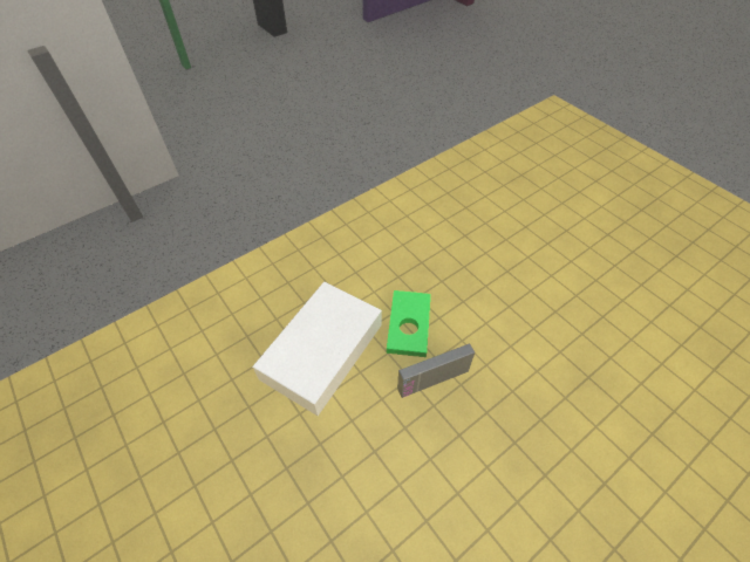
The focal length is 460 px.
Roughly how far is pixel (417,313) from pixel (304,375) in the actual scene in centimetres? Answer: 13.2
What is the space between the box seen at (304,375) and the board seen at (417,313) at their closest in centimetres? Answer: 0.8
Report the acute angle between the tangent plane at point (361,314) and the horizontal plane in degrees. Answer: 0
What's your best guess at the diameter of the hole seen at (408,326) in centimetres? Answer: 2.0
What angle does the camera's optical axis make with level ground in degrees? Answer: 53
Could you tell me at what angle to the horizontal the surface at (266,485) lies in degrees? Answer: 0
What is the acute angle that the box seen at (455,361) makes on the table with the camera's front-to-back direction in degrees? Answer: 68
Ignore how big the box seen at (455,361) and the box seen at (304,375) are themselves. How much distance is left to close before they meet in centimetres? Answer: 4.8
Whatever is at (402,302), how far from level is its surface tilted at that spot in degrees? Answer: 0
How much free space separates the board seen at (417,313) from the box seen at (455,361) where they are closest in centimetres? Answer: 1.9
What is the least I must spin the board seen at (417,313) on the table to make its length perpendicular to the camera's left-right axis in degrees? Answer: 8
